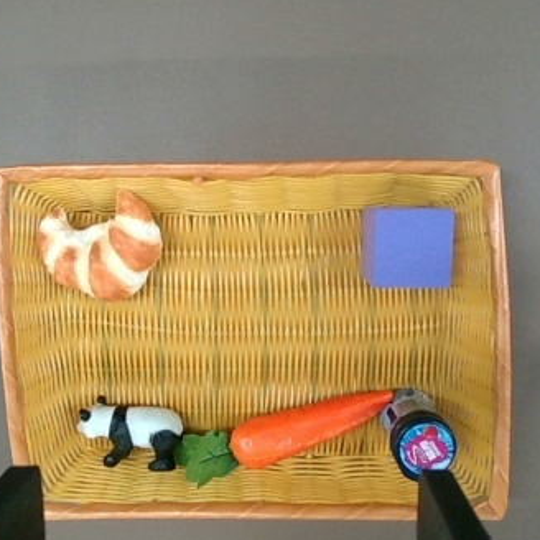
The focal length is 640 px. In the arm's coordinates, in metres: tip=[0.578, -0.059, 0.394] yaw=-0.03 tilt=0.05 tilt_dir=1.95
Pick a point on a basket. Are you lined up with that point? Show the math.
Basket: at (256, 316)
Going straight down, the gripper lands at: (268, 319)
Gap right in the image: about -0.010 m
Gap up in the image: about 0.002 m
Image right, in the arm's axes = (cos(yaw), sin(yaw)) = (cos(-0.03), sin(-0.03)) = (1.000, -0.030)
Image up, in the arm's axes = (-sin(yaw), cos(yaw)) = (0.030, 1.000)
Move = gap right * image right + gap up * image up = -0.010 * (1.000, -0.030) + 0.002 * (0.030, 1.000) = (-0.010, 0.002) m
New position = tip + move = (0.578, -0.059) + (-0.010, 0.002) = (0.568, -0.057) m
Length of the move = sqrt((-0.010)^2 + 0.002^2) = 0.010 m
Lined up (within 0.02 m)? 0.010 < 0.02, so yes
